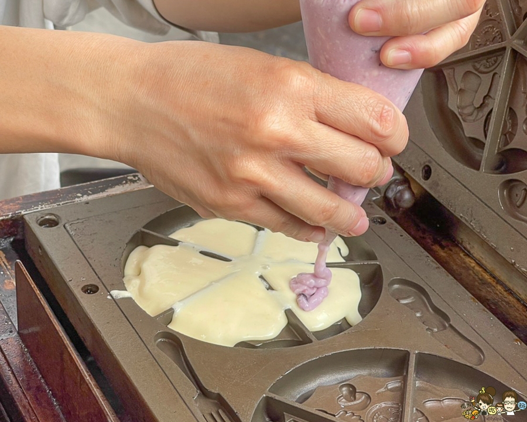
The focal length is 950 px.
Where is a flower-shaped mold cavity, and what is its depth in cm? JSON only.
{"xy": [294, 322], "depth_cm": 53.8}
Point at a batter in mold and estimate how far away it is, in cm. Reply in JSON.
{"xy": [235, 282], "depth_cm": 56.4}
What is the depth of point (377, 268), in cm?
57.1
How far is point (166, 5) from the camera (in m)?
0.695
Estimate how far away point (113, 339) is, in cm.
50.2
